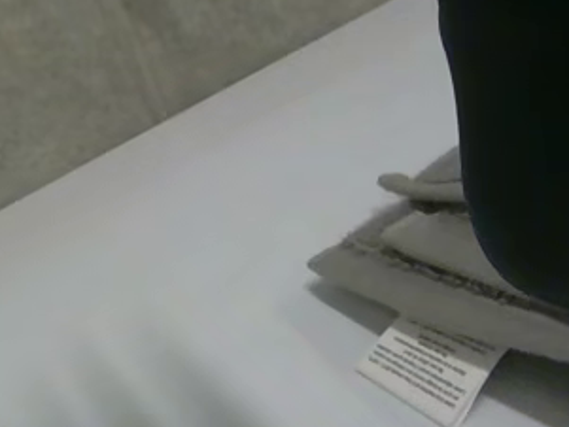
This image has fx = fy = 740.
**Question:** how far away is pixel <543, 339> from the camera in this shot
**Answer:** 12.3 inches

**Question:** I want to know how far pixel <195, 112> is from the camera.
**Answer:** 27.8 inches

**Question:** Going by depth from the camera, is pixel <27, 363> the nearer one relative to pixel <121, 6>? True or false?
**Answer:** true

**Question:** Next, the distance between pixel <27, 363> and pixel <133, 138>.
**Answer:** 12.3 inches

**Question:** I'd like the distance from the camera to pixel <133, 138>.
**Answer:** 27.5 inches

